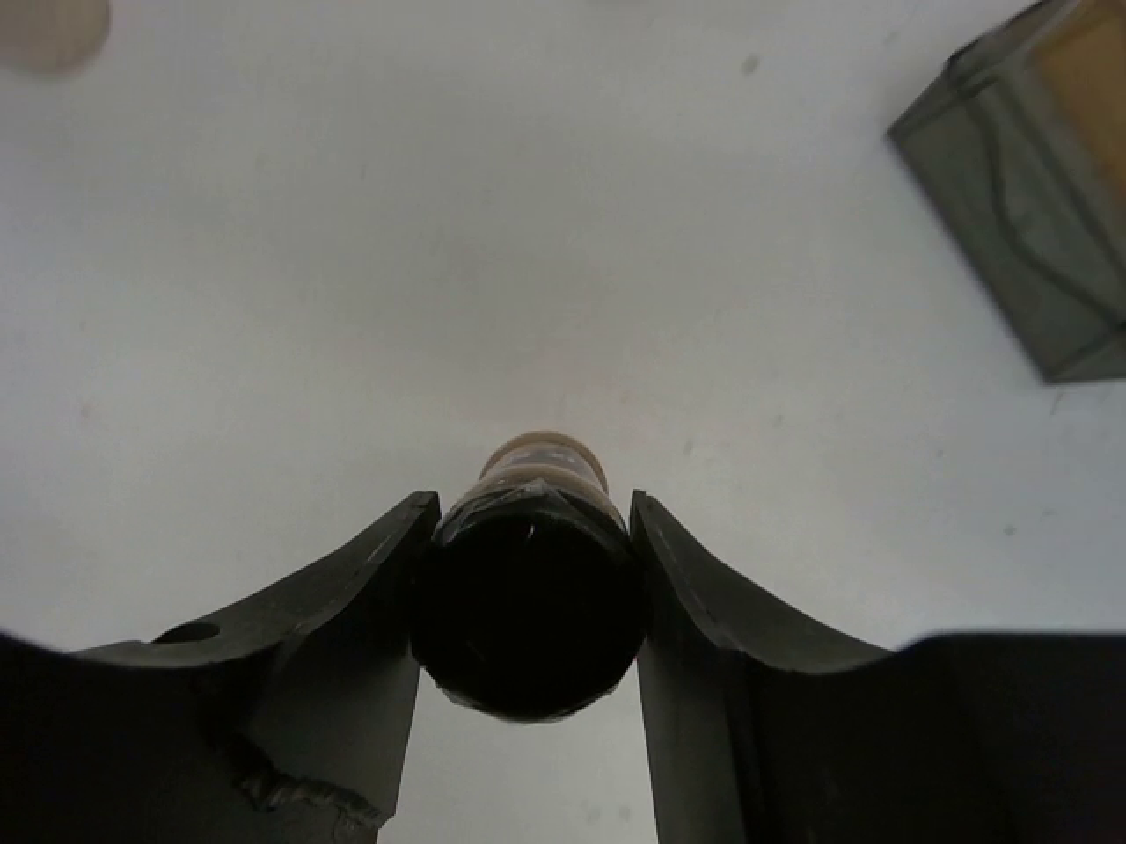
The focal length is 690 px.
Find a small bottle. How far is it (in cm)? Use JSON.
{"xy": [528, 605], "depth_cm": 11.9}
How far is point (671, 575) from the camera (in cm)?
9.8
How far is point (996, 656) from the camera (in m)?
0.033
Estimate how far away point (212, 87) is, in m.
0.344
